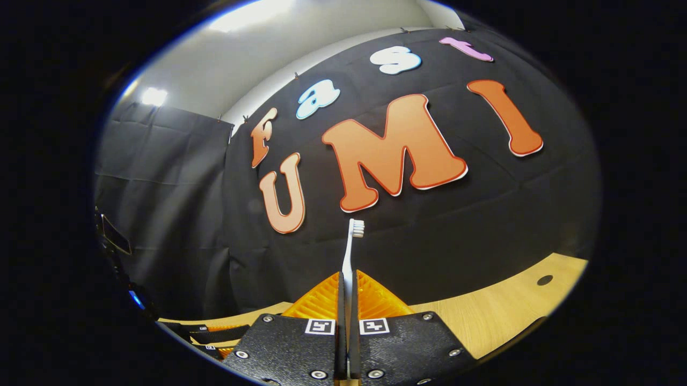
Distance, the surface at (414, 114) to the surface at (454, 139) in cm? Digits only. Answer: 13.3
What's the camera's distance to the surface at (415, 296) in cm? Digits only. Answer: 37.4
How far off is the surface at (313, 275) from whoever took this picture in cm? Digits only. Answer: 54.5
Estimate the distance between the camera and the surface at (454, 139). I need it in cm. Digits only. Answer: 33.7
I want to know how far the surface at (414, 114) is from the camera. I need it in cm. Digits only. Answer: 38.6
